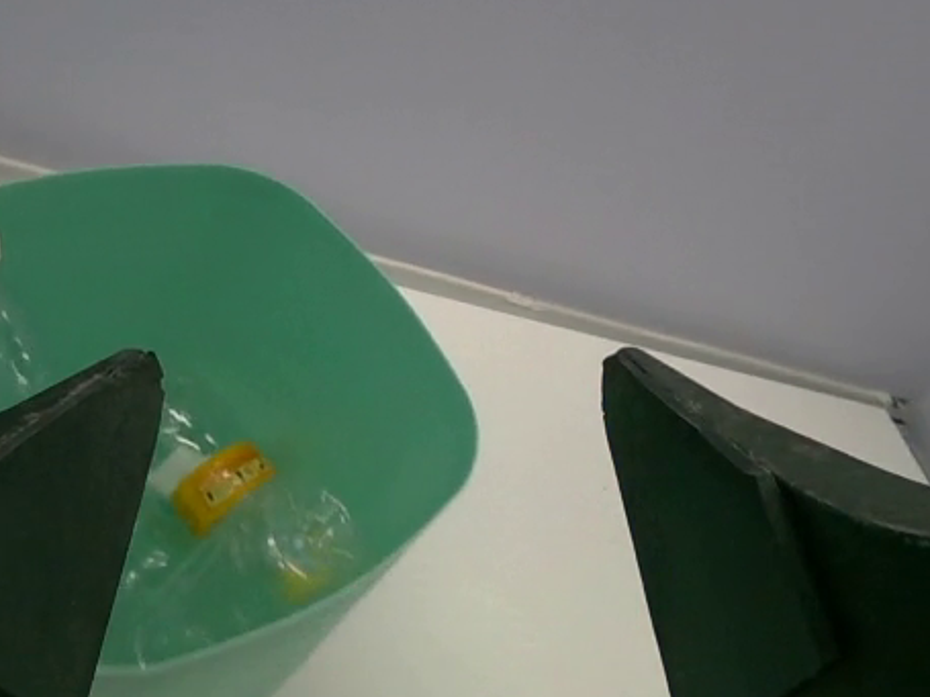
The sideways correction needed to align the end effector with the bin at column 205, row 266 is 103 millimetres to the left.
